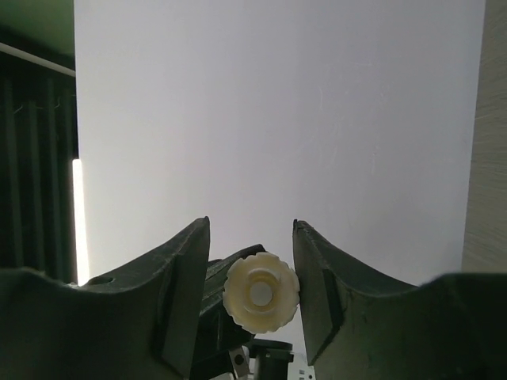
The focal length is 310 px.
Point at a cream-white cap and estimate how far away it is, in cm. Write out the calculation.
Pixel: (261, 288)
Endpoints: (261, 252), (261, 332)
Size in pixels = 332 - 252 = 80 px
Physical size ~ 3.1 cm
Distance from the camera = focal length * physical size / size in pixels = 310 * 3.1 / 80 = 12.0 cm
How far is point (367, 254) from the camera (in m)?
0.73
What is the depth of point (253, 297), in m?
0.12
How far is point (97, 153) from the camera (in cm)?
81.7
